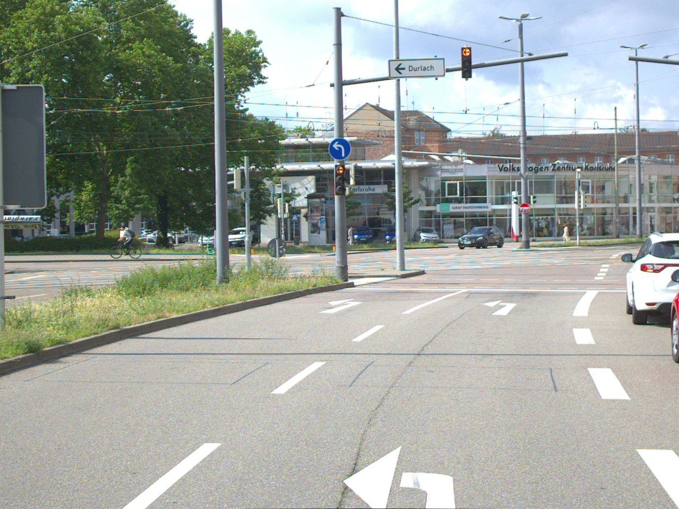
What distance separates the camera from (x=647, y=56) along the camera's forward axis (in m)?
38.0

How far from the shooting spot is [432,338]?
1916cm

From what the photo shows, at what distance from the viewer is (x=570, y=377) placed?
14608 millimetres

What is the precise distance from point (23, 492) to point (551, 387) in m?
6.64

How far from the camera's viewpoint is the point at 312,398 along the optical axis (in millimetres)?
12768

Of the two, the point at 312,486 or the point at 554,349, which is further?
the point at 554,349

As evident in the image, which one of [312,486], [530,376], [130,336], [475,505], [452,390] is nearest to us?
[475,505]

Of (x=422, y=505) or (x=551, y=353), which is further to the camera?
(x=551, y=353)

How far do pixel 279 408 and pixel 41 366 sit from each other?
405 centimetres

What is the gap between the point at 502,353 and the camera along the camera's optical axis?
17172mm

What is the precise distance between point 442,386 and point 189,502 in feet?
19.5

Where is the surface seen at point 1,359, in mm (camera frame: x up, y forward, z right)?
(-1058, 14786, -3423)

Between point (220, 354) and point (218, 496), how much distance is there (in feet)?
27.9

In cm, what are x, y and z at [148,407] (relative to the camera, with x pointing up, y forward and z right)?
(-126, 1209, -158)

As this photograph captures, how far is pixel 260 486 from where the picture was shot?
8.56 metres

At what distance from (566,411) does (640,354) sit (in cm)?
555

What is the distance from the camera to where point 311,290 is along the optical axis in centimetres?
3072

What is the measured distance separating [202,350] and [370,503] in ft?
30.7

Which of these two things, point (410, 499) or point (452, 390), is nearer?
point (410, 499)

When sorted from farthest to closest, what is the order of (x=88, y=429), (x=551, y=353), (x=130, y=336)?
(x=130, y=336) > (x=551, y=353) > (x=88, y=429)

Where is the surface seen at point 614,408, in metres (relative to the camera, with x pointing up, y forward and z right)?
(-1.29, 12.20, 2.31)

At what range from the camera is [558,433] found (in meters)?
10.8

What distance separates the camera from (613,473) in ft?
29.7
